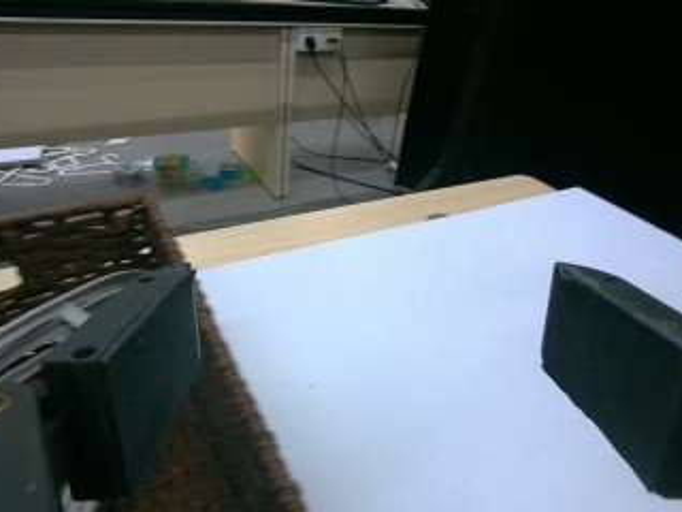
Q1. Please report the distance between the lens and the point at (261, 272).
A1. approximately 464 mm

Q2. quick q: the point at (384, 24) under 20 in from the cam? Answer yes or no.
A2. no

